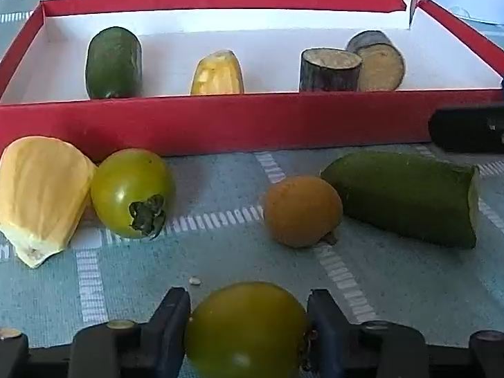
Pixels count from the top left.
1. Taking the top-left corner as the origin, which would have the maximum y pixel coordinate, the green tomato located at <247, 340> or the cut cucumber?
The green tomato.
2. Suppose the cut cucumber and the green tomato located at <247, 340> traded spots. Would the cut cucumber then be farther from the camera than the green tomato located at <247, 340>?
No.
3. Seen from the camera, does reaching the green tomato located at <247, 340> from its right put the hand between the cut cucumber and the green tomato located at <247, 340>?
Yes.
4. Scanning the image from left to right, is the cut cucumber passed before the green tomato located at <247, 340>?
No.
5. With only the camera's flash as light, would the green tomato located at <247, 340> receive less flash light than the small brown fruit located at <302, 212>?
No.
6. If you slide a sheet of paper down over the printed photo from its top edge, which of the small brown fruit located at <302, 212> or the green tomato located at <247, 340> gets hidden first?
The small brown fruit.
